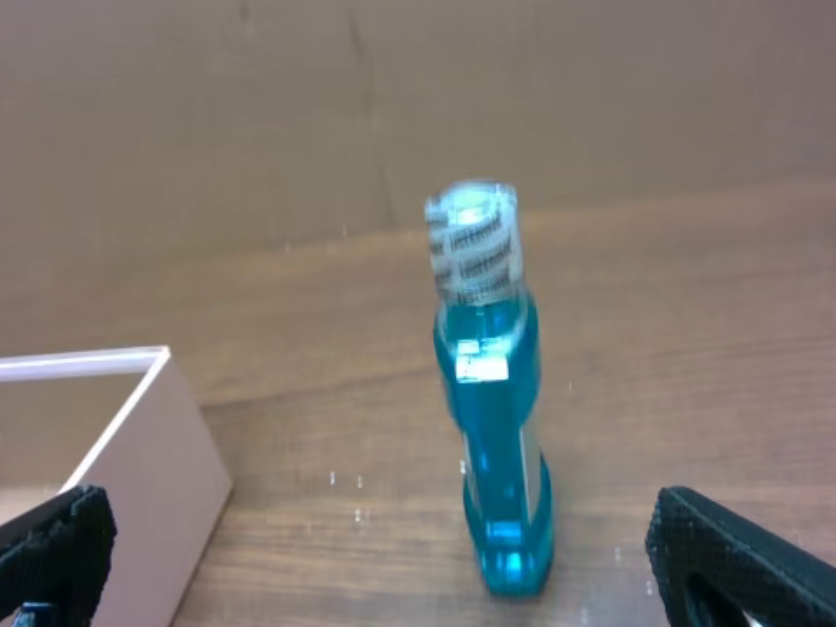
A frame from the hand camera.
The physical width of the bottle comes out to 0.032m.
